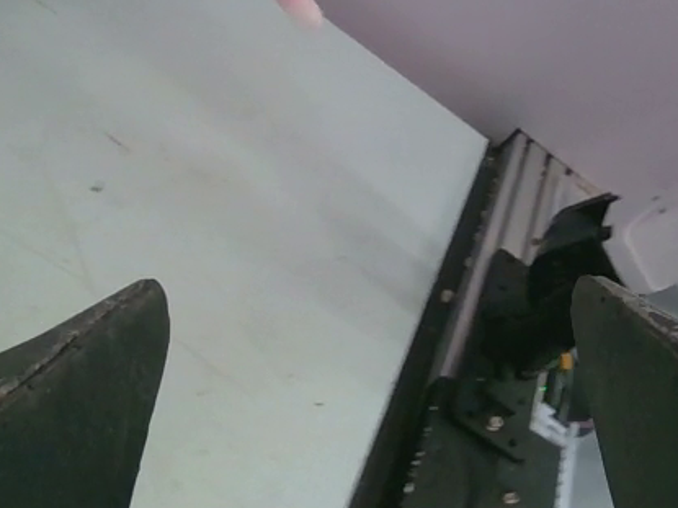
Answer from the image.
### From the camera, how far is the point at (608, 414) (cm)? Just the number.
12.6

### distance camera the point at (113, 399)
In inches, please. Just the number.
4.8

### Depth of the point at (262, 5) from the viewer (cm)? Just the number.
70.4

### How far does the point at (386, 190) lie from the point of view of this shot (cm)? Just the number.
63.9

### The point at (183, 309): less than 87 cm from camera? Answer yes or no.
Yes

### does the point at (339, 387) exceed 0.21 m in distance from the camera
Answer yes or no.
Yes

